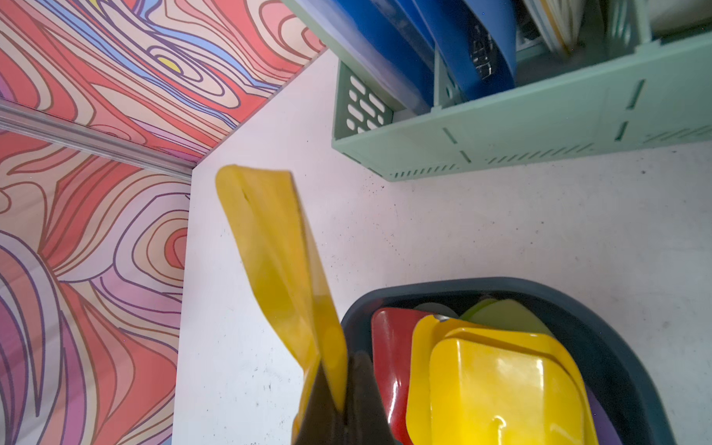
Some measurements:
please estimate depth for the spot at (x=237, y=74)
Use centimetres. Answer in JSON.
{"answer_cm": 44.1}
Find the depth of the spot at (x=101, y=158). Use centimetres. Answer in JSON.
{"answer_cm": 54.0}
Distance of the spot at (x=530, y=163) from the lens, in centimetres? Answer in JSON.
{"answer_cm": 19.7}
